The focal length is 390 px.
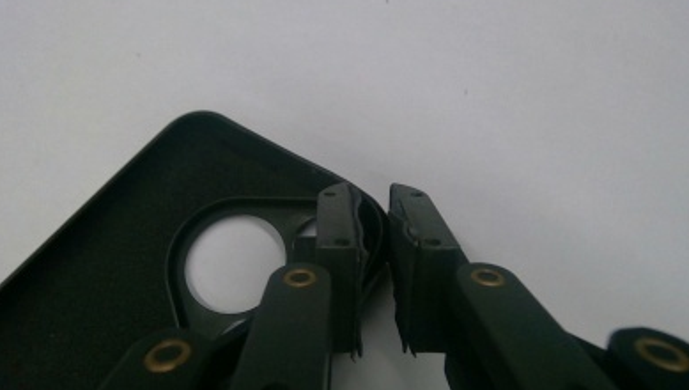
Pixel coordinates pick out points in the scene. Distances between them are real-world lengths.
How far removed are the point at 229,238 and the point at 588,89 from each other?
141 millimetres

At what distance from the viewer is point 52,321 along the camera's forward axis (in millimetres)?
85

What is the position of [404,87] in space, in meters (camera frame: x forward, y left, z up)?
(0.143, -0.022, 0.040)

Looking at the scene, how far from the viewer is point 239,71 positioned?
142mm

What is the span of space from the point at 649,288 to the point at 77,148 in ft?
0.603

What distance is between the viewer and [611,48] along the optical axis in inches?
6.17

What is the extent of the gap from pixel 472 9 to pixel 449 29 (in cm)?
1.7

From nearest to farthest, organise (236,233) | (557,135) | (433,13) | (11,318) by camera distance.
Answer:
(11,318) → (236,233) → (557,135) → (433,13)

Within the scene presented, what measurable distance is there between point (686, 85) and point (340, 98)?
0.437 ft

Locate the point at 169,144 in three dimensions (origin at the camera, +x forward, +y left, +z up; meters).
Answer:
(0.111, 0.051, 0.015)

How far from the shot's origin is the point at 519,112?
0.461 feet

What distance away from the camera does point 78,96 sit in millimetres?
133

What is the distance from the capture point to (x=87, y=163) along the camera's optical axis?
0.401 ft

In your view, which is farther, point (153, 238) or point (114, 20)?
point (114, 20)

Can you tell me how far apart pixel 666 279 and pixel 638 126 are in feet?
0.184

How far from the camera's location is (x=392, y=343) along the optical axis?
105mm

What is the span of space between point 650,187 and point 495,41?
0.077 m

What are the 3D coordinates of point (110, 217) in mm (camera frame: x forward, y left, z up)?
(96, 59, -6)

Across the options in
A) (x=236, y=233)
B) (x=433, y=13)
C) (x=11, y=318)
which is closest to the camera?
(x=11, y=318)

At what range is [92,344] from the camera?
0.273ft

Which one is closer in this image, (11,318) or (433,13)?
(11,318)

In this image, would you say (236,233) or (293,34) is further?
(293,34)

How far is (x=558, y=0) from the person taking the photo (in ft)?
0.550
